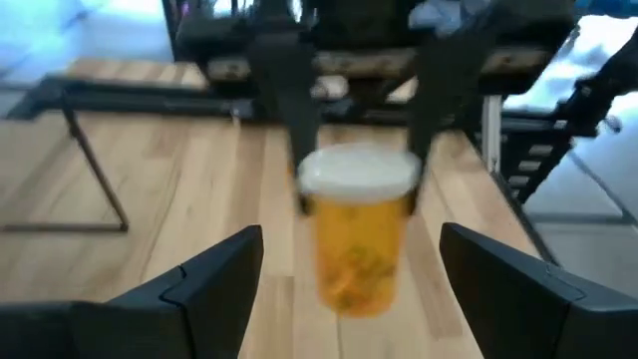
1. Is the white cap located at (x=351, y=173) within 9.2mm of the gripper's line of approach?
No
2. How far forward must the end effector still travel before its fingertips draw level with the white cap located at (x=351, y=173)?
11mm
